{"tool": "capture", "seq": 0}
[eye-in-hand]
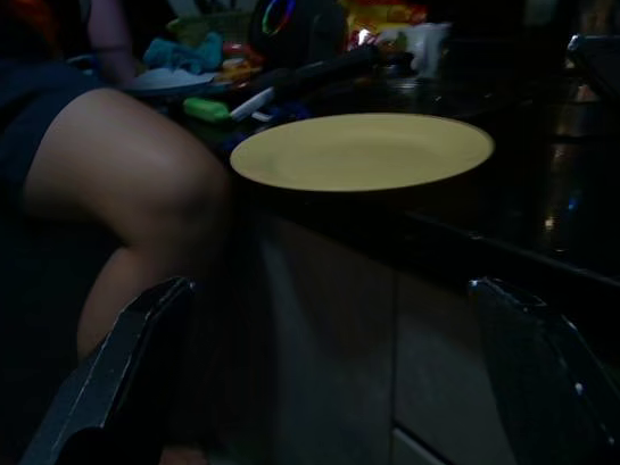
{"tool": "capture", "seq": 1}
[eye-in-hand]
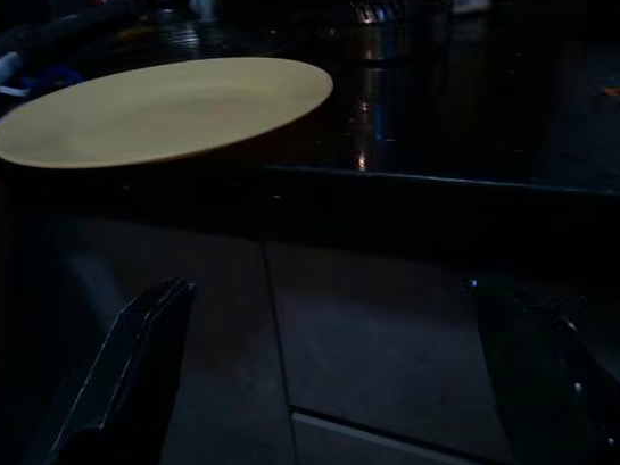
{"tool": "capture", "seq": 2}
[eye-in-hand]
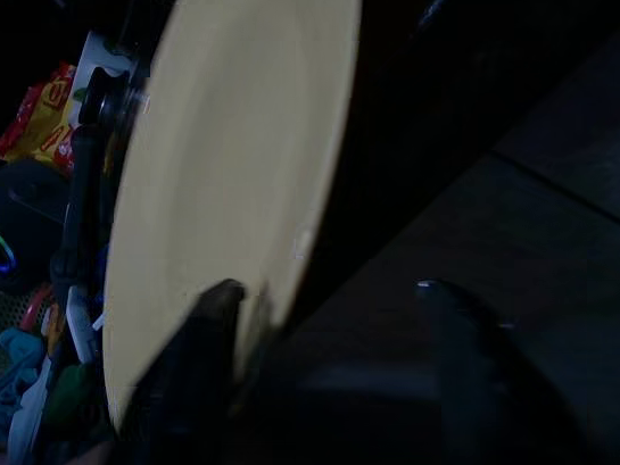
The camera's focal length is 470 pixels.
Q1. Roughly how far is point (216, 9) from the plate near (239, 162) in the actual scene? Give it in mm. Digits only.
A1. 93

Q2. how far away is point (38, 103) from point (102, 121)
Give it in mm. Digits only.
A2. 234

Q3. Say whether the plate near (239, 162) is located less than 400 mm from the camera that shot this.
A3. Yep

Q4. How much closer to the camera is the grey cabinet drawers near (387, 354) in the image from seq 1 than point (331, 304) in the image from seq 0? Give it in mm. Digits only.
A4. 135

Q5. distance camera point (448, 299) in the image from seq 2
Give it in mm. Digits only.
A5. 96

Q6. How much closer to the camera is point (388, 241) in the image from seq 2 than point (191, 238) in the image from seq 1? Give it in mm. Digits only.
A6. 128

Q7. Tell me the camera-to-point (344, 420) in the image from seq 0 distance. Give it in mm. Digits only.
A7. 501

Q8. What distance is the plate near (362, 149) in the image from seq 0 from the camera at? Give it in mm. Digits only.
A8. 442

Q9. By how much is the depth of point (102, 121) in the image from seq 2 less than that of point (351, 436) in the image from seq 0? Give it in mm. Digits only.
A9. 117

